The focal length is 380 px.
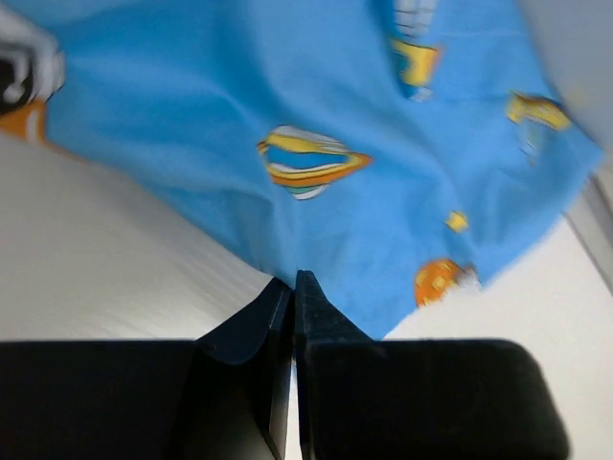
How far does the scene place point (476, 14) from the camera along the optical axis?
0.196 m

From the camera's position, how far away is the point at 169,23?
0.144 meters

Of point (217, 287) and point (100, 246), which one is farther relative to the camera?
point (217, 287)

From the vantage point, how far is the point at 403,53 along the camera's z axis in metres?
0.187

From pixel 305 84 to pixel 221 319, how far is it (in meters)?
0.116

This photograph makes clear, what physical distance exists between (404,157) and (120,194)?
135 millimetres

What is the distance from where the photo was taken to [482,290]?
0.244 metres

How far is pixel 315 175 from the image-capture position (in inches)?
7.06

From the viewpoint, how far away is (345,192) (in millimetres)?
188

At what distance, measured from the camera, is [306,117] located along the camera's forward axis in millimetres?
171

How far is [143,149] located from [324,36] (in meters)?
0.094

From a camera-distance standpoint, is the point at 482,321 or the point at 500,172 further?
the point at 482,321

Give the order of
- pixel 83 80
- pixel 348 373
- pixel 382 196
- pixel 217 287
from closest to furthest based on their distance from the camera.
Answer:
pixel 348 373 → pixel 83 80 → pixel 217 287 → pixel 382 196

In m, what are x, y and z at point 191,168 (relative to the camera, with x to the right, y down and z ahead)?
(-0.048, -0.027, 0.151)

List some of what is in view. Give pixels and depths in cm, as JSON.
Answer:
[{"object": "mat", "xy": [316, 105], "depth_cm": 17.1}]

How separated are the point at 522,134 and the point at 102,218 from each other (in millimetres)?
237

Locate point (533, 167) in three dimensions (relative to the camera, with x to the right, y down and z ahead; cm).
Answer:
(14.2, -4.3, 23.5)

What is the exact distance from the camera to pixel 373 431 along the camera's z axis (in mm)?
29
